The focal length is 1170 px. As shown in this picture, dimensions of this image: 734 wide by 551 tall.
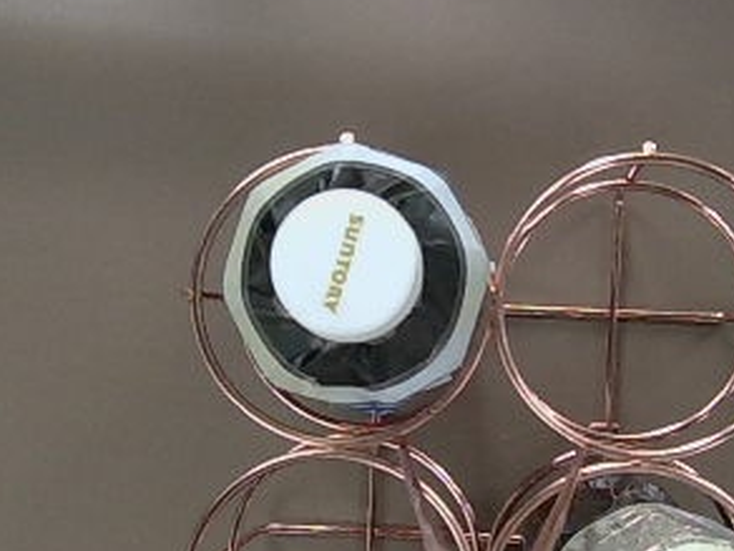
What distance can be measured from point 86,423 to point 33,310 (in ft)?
0.159

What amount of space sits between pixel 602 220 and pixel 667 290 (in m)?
0.036

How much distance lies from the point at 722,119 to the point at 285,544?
0.233 meters

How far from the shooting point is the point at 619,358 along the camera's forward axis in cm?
44.0

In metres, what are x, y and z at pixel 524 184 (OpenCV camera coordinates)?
(0.060, -0.034, 0.446)

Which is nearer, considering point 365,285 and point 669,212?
point 365,285

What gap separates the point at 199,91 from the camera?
0.461 m

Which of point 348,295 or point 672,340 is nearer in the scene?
point 348,295

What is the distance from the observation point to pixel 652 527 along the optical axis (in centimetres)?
30.9

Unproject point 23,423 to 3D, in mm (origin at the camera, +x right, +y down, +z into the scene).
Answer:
(-134, 58, 462)

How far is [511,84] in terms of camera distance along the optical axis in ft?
1.472

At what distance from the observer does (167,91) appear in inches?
18.21

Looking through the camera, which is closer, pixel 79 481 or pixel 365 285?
pixel 365 285

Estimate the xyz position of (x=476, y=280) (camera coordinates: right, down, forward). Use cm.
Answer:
(2.7, 0.1, 28.7)

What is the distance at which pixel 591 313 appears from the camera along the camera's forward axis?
1.447ft

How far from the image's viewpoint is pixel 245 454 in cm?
45.3

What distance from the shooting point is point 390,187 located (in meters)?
0.280

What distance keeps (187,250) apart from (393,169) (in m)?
0.194

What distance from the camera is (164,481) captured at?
456 mm

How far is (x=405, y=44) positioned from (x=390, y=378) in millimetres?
207

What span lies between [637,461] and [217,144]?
0.200m
